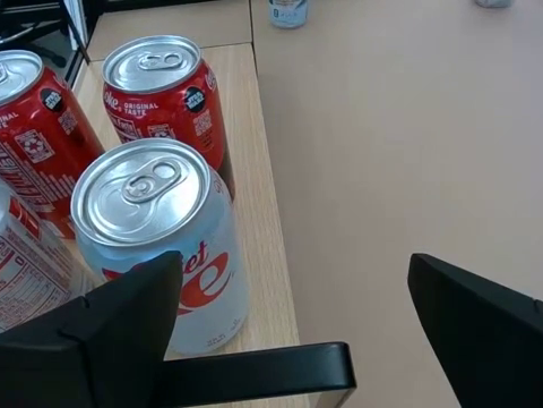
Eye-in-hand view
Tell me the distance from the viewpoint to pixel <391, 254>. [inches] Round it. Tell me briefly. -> In camera coordinates, pixel <391, 254> has a depth of 12 inches.
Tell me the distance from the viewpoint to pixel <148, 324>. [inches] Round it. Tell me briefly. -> In camera coordinates, pixel <148, 324> has a depth of 3 inches.
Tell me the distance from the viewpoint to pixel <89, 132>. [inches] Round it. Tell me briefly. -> In camera coordinates, pixel <89, 132> has a depth of 10 inches.
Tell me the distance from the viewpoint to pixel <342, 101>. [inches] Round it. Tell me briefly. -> In camera coordinates, pixel <342, 101> has a depth of 17 inches.
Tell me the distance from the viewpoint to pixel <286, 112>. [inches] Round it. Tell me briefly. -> In camera coordinates, pixel <286, 112> has a depth of 17 inches.
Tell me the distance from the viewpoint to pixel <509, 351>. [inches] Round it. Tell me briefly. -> In camera coordinates, pixel <509, 351> has a depth of 3 inches.
